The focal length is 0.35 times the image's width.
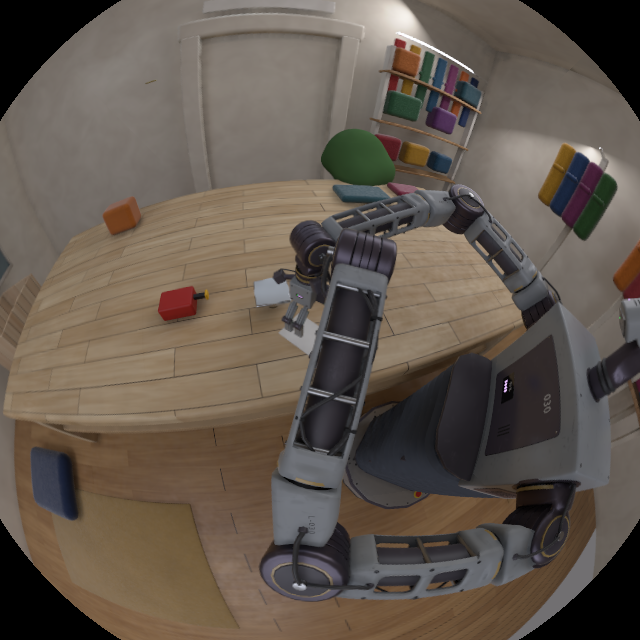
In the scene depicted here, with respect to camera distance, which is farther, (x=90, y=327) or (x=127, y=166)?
(x=127, y=166)

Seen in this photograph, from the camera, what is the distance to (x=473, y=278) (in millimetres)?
970

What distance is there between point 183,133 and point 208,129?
27.1 centimetres

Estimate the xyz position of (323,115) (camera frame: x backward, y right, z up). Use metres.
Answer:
(-1.736, 0.037, 2.189)

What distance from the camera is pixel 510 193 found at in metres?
1.873

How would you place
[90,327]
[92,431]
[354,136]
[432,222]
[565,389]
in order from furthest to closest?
1. [354,136]
2. [92,431]
3. [90,327]
4. [432,222]
5. [565,389]

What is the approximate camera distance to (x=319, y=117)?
5.738 ft

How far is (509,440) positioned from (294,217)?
119.5cm

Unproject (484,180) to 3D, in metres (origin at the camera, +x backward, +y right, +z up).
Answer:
(-2.187, 2.330, 1.976)

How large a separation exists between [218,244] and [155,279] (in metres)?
0.319

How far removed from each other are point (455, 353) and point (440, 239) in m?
0.753

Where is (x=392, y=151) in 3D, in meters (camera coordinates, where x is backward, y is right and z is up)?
(-1.923, 0.794, 1.847)

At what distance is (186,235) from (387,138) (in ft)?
7.230

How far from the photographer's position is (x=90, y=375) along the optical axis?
490 millimetres

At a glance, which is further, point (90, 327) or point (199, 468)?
point (199, 468)

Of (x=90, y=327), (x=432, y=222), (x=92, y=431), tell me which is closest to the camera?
(x=432, y=222)

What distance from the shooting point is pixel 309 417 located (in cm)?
21.7

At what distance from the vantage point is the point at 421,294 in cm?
84.6

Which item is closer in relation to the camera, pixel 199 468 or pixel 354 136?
pixel 199 468

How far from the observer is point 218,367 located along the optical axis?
1.953ft

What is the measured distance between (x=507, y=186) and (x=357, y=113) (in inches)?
82.96

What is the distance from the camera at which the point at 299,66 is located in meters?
1.197

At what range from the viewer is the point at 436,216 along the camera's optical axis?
426 millimetres
